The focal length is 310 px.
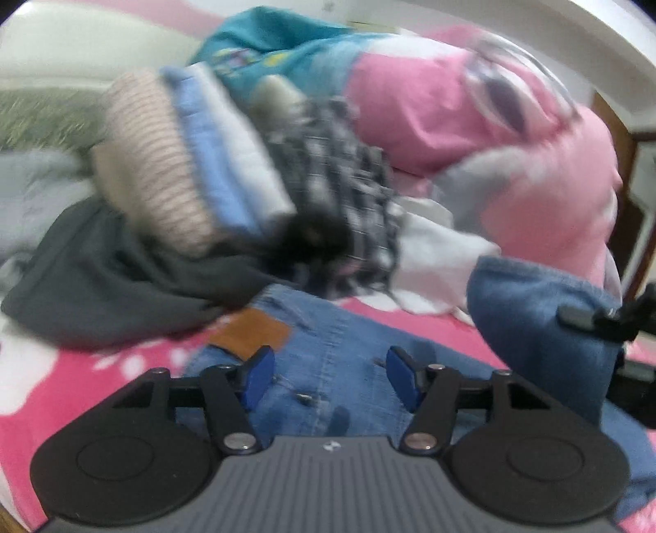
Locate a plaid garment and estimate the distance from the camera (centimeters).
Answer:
[340,172], 32.5 centimeters

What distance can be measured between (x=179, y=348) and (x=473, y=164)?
0.484 m

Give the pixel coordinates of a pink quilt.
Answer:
(471, 123)

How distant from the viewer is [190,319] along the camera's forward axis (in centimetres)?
21.4

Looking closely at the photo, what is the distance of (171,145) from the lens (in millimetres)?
239

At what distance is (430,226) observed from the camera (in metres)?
0.426

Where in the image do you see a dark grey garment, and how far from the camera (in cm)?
(102, 279), 18.1 cm

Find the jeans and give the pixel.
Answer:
(541, 320)

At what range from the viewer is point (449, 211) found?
1.512ft

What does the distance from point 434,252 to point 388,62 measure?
0.355m

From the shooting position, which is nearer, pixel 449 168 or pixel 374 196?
pixel 374 196

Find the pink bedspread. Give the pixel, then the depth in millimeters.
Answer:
(82, 377), 140 millimeters

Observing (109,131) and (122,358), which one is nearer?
(122,358)

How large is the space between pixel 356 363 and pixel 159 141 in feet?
0.871

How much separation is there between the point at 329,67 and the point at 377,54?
3.67 inches

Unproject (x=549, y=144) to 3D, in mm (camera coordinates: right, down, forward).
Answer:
(400, -246, 409)

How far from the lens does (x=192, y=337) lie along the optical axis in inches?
8.57

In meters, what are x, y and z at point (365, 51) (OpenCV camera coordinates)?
(0.066, -0.421, 0.444)

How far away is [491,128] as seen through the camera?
1.391 ft

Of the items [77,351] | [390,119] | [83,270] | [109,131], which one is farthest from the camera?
[390,119]

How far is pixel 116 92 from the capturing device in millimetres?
248

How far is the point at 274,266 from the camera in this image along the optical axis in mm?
298
